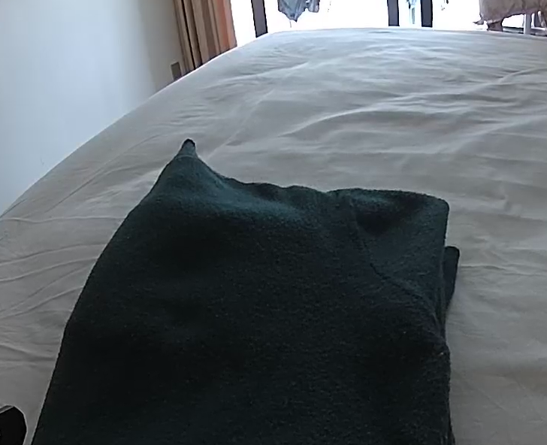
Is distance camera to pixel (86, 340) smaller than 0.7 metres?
yes
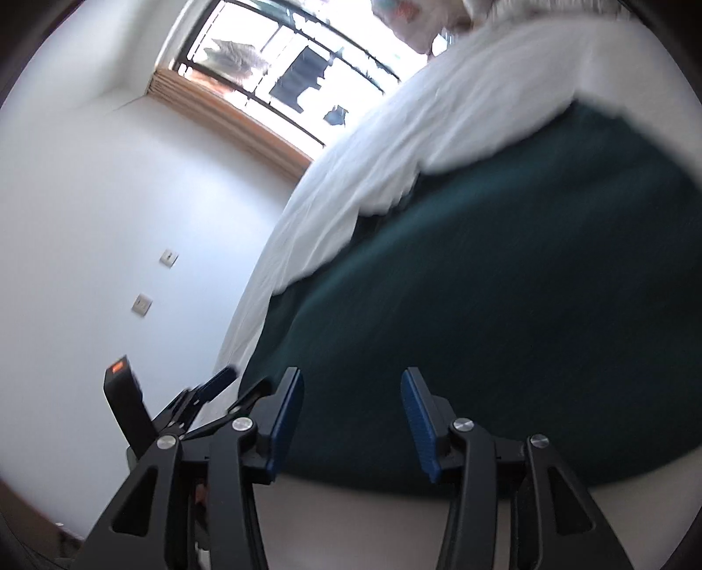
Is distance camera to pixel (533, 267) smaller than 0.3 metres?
yes
